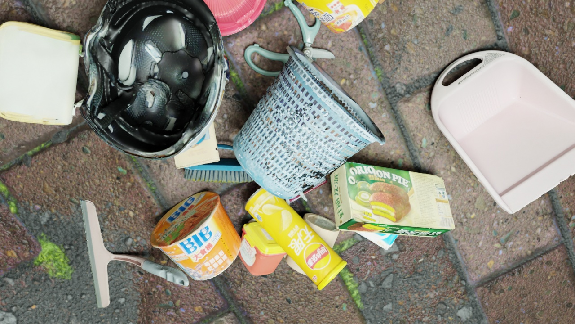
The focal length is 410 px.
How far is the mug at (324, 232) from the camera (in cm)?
85.5
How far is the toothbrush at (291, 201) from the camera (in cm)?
85.3
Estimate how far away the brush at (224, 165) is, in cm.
79.2
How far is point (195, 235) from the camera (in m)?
0.736
